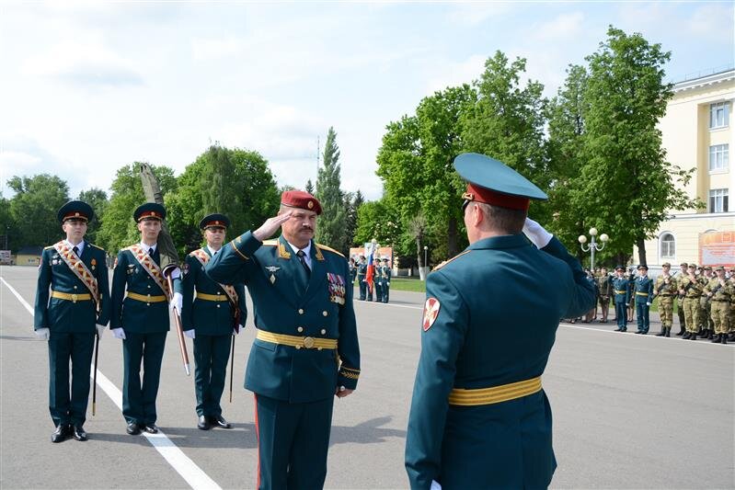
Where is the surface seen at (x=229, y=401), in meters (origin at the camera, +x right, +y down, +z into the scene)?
(-1.68, 1.91, 7.89)

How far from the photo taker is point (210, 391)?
6.77 metres

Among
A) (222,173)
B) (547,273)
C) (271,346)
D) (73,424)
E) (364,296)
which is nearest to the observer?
(547,273)

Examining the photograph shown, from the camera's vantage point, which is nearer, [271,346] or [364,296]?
[271,346]

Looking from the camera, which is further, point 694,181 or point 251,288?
point 694,181

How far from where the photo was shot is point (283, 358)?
3.99 m

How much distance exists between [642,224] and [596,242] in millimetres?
5892

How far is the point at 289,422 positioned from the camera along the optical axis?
3.92 meters

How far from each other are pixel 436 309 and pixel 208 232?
5.14m

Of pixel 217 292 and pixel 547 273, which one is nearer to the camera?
pixel 547 273

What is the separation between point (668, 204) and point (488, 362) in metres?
32.5

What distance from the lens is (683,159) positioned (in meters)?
53.9

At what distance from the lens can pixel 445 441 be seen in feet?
8.45

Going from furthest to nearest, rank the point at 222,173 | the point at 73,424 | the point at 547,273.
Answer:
the point at 222,173
the point at 73,424
the point at 547,273

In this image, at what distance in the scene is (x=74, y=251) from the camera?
6648mm

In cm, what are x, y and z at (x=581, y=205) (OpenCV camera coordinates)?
(1112, -205, 3362)

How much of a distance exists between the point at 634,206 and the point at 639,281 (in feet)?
43.7

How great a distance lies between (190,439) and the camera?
625 cm

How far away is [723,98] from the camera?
50.9 meters

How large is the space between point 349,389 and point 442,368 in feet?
6.51

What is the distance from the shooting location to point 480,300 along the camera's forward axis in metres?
2.50

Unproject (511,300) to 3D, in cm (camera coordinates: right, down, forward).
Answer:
(57, 22, 256)

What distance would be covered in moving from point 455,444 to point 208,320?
4726 mm
